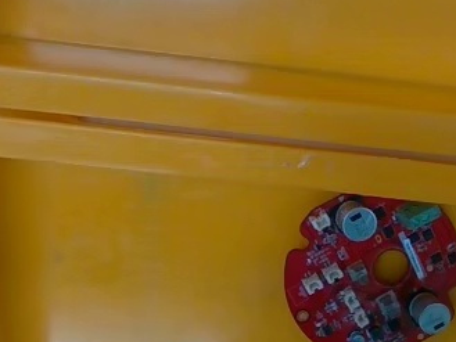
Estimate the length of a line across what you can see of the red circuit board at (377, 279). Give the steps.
Physical size ≈ 8.6 cm
Edges: (286, 268), (451, 289)
Size in pixels = sqrt((451 - 286)^2 + (289 - 268)^2) = 166 px
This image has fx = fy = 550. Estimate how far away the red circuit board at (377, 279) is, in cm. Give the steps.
Depth = focal length * physical size / size in pixels = 550 * 8.6 / 166 = 28.5 cm
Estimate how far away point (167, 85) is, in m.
0.189
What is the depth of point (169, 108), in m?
0.189
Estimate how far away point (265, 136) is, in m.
0.193
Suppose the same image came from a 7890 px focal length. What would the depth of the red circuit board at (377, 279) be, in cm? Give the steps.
Depth = focal length * physical size / size in pixels = 7890 * 8.6 / 166 = 408.8 cm
